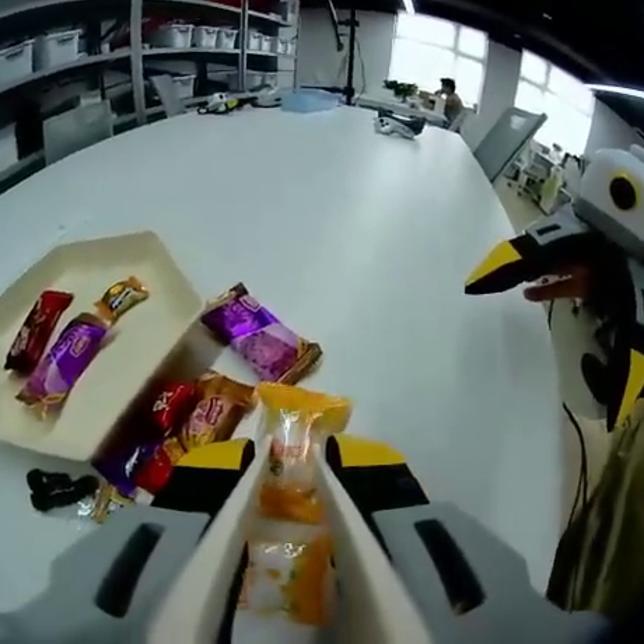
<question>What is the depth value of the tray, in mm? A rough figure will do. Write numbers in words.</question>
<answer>One hundred ninety-three millimetres.</answer>
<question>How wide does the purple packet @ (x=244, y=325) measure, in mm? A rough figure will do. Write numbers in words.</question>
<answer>Thirty-one millimetres.</answer>
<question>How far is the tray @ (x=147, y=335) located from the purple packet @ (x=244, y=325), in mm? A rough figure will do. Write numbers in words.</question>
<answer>Seventy-two millimetres.</answer>
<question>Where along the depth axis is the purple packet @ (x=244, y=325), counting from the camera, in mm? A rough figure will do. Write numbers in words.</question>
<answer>One hundred eighty-eight millimetres.</answer>
